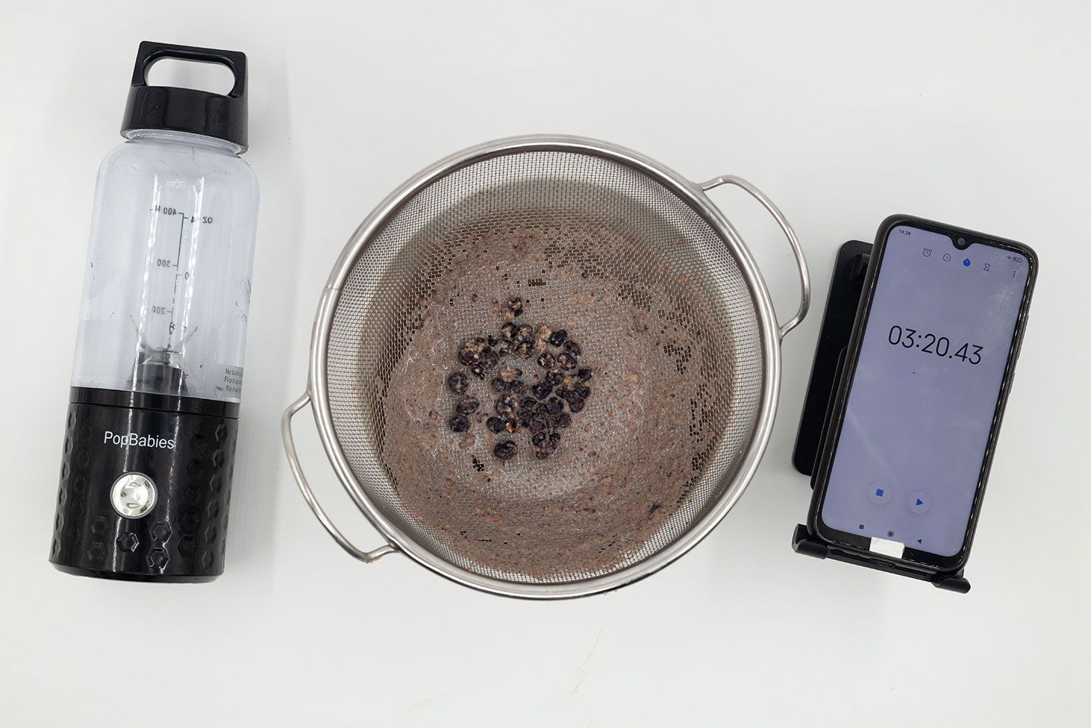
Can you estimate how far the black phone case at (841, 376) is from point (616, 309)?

113 millimeters

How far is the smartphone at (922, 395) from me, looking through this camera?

442 millimeters

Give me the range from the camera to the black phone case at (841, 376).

445 millimeters

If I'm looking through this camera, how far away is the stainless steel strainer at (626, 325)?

480 millimeters

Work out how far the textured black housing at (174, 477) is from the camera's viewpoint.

421 millimeters

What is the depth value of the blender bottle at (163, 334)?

444 millimeters

